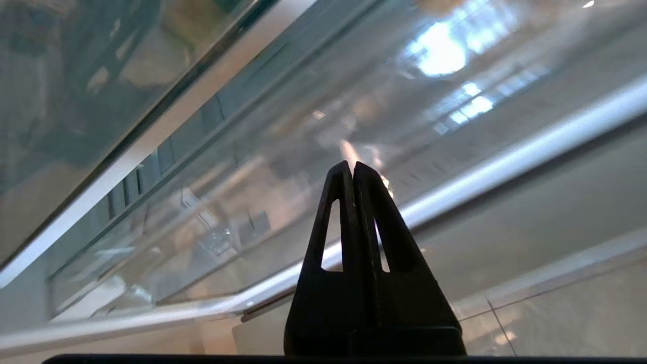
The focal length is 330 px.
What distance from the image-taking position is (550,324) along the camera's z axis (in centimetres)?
83.7

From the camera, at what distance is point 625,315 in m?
0.76

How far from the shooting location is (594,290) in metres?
0.80

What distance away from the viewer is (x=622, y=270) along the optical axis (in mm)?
777

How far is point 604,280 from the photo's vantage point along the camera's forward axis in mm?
790

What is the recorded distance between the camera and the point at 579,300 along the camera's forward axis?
2.648 feet

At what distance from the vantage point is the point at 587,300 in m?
0.80

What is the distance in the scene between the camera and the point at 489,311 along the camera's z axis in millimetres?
903

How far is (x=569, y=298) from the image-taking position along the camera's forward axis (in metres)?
0.82
